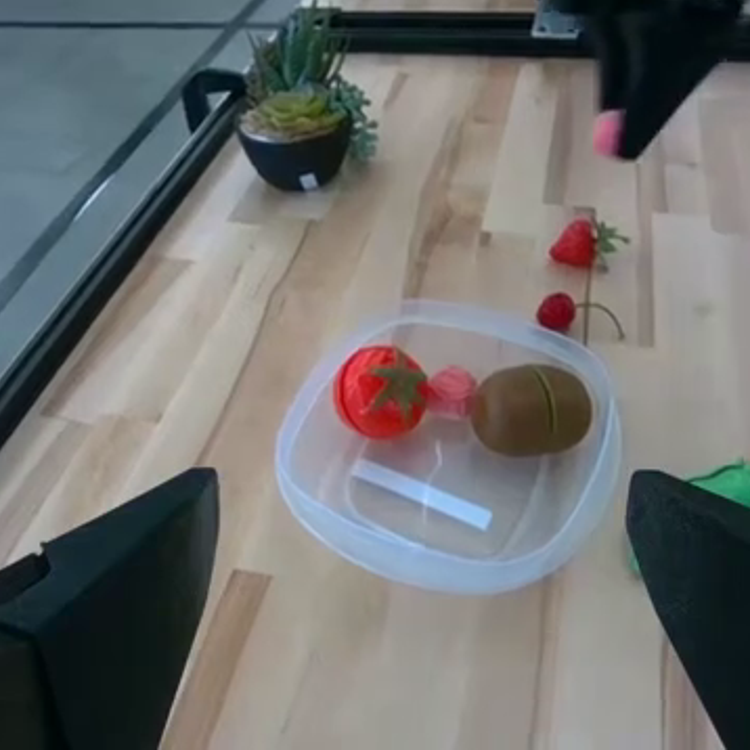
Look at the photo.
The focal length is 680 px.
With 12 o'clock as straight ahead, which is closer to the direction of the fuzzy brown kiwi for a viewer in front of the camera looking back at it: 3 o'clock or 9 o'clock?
9 o'clock
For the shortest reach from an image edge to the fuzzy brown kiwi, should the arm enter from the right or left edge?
right
